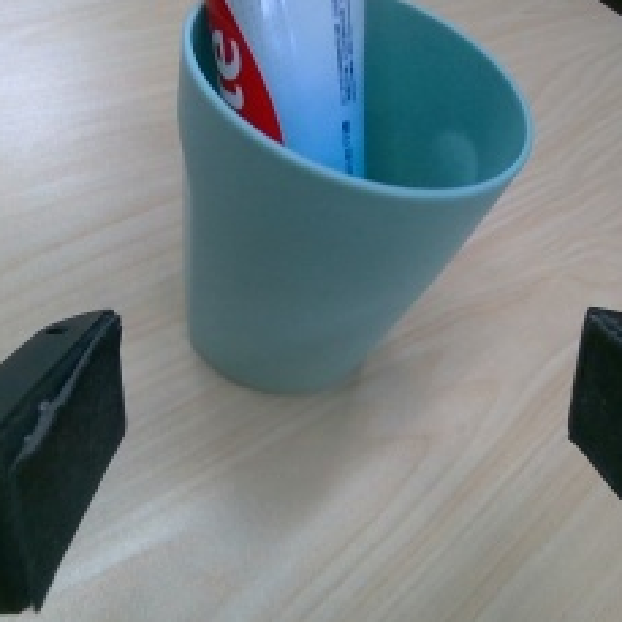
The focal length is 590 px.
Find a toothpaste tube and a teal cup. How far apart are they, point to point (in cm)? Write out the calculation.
Toothpaste tube: pixel (283, 20), depth ≈ 13.3 cm
Teal cup: pixel (321, 245), depth ≈ 12.9 cm
Offset in the image plane ≈ 5.2 cm
Depth offset = 13.3 − 12.9 = 0.4 cm
Straight-line distance = √(offset in the image plane² + depth offset²) = √(5.2² + 0.4²) = 5.2 cm
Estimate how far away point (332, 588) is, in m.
0.167
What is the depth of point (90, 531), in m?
0.160
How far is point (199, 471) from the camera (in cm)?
17.7
